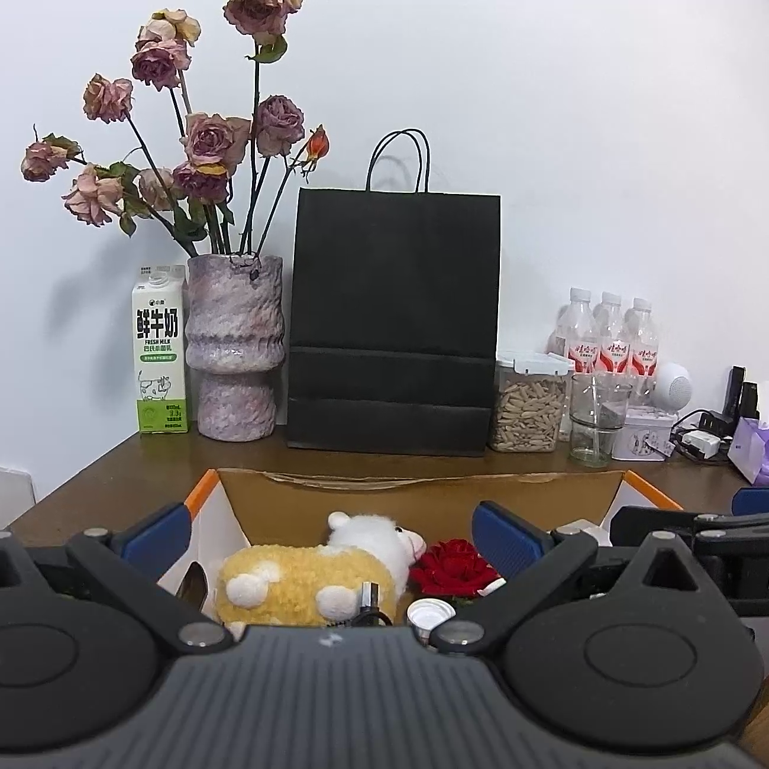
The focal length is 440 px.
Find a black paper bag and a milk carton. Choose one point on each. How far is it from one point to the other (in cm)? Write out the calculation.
Black paper bag: pixel (396, 276), depth: about 51.4 cm
Milk carton: pixel (157, 321), depth: about 55.9 cm
Offset in the image plane: about 31.7 cm
Depth offset = 55.9 - 51.4 = 4.5 cm
Total distance = sqrt(offset in the image plane^2 + depth offset^2) = sqrt(31.7^2 + 4.5^2) = 32.0 cm
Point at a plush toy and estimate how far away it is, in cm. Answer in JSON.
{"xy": [265, 583], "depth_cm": 21.4}
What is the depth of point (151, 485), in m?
0.432
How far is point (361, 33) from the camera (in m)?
0.524
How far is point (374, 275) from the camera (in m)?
0.517
